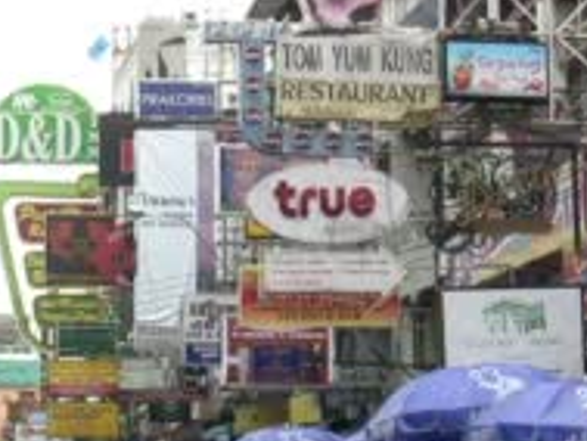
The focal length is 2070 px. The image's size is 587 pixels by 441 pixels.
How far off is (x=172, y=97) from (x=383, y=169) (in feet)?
26.4

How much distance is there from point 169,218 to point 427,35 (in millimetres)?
28402

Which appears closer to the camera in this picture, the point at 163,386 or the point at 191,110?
the point at 191,110

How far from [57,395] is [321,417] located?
85.2 ft

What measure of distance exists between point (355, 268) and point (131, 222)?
96.5ft

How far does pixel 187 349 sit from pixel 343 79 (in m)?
18.9

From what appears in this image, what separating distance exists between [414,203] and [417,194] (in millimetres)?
1628

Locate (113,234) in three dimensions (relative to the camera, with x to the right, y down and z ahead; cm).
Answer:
(-530, 41, 6074)

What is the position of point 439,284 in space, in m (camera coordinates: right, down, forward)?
(2.17, 0.95, 30.93)

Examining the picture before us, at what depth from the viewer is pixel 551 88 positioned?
27.7m

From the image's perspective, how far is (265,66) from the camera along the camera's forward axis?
1206 inches

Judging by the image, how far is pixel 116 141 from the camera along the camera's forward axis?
61.9 meters

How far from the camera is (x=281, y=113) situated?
2700 centimetres

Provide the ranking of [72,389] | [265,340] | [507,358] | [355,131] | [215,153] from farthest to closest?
[72,389] → [215,153] → [265,340] → [355,131] → [507,358]

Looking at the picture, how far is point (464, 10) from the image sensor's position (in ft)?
109

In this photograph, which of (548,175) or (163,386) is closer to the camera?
(548,175)

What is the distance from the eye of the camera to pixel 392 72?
27.3m

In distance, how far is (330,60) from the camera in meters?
27.1

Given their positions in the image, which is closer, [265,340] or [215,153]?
[265,340]

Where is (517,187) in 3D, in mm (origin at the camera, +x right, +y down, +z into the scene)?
(3340, -483, 31267)

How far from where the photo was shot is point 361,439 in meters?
22.4

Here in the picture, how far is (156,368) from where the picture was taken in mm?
56514

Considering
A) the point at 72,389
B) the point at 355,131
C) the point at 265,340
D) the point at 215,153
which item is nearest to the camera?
the point at 355,131
